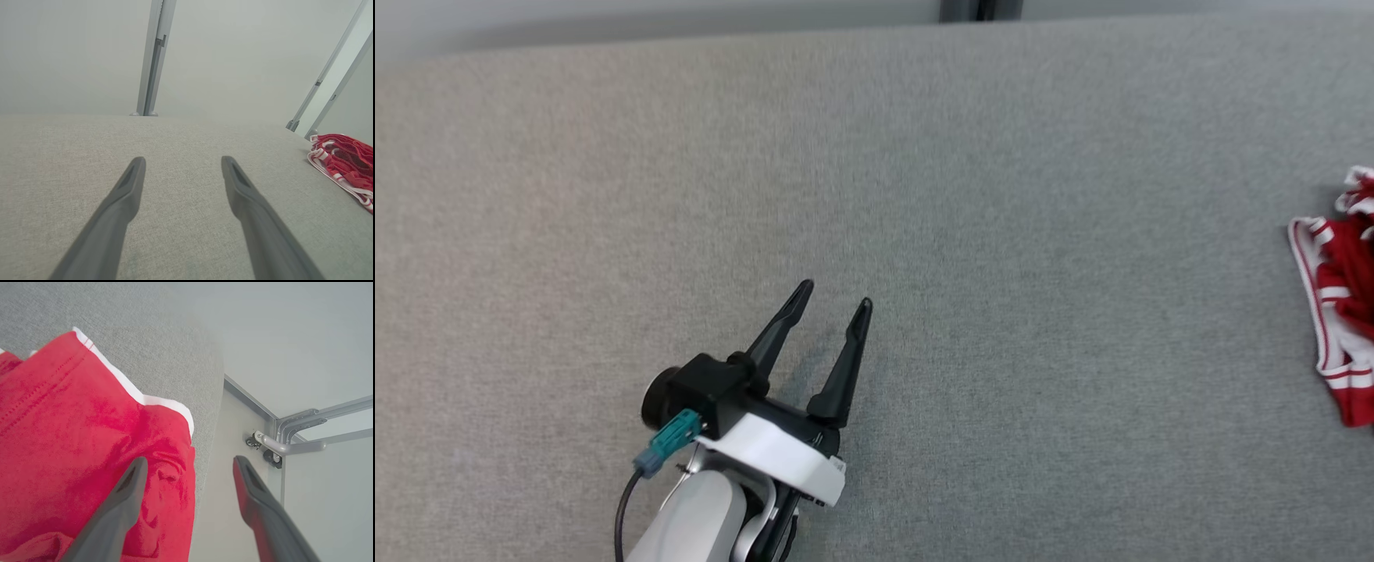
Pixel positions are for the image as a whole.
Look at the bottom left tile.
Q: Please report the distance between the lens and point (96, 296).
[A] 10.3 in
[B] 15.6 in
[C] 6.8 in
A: [A] 10.3 in
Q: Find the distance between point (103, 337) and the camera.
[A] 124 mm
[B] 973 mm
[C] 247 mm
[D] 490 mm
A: [C] 247 mm
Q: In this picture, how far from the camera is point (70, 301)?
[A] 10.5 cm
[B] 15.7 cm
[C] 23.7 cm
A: [C] 23.7 cm
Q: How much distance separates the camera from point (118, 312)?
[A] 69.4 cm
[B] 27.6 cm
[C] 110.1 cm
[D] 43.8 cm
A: [B] 27.6 cm
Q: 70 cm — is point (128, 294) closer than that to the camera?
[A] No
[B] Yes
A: [B] Yes
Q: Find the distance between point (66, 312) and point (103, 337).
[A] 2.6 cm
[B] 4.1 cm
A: [B] 4.1 cm
